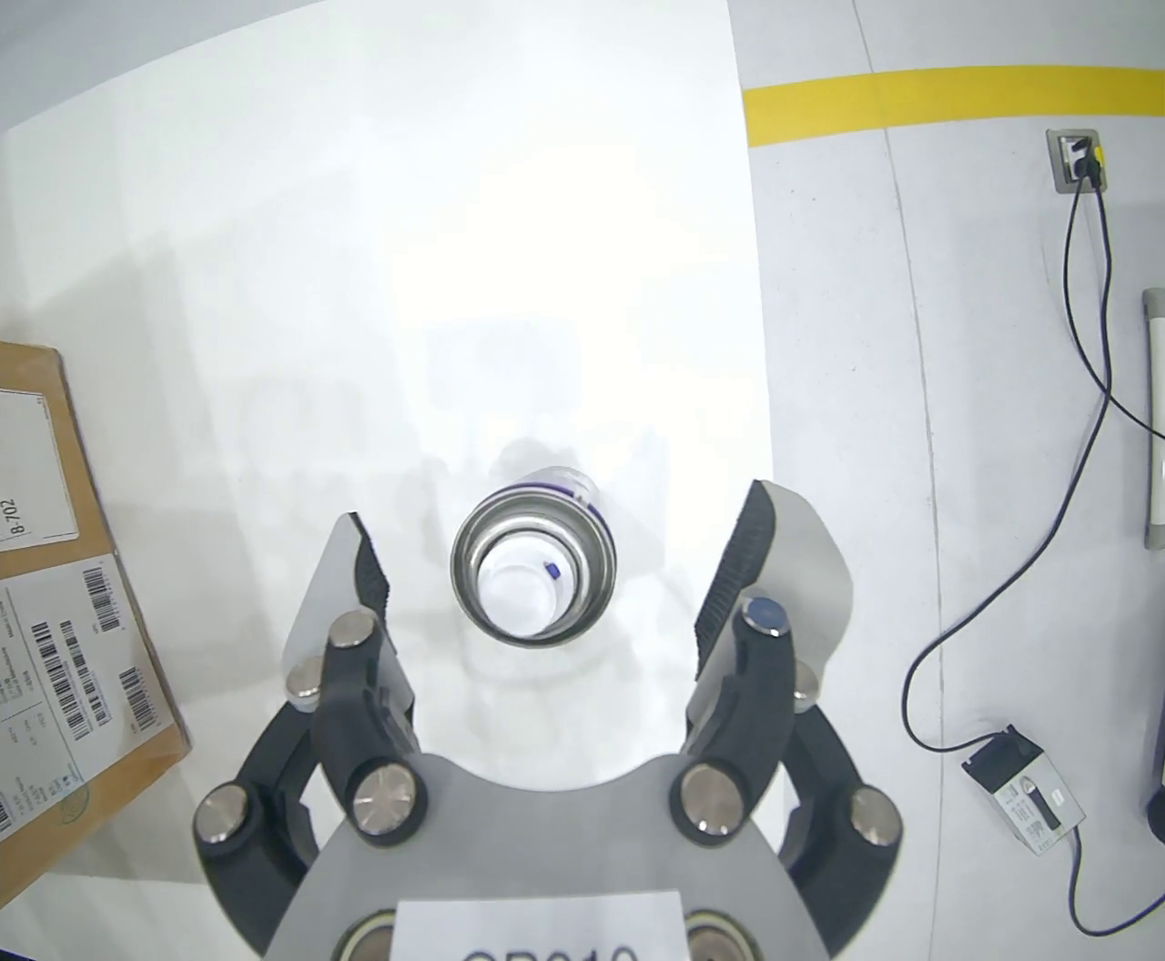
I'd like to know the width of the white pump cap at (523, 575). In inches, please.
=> 0.8 in
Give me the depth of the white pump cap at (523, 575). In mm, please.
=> 90 mm
